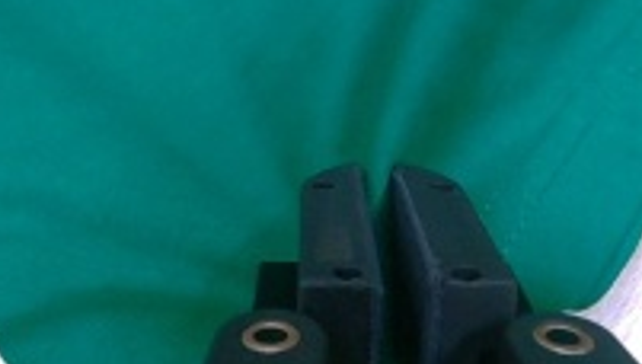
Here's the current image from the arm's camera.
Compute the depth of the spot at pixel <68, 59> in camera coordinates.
13.7 cm
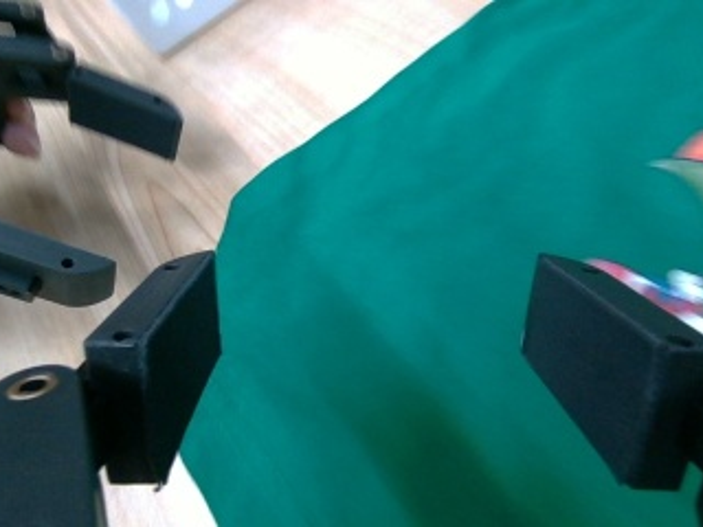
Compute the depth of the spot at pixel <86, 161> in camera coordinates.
22.3 cm
